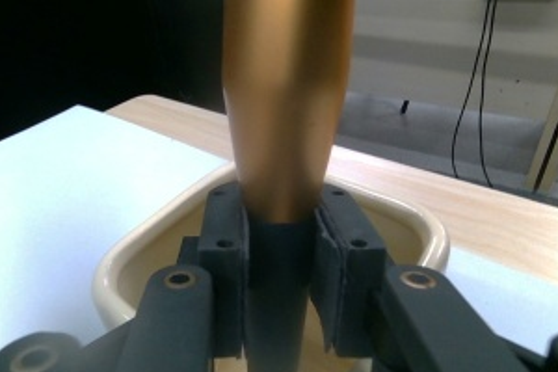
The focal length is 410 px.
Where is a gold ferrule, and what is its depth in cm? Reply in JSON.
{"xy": [289, 23], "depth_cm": 7.0}
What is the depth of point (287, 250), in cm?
9.1
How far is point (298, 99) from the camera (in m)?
0.076
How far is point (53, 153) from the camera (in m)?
0.422
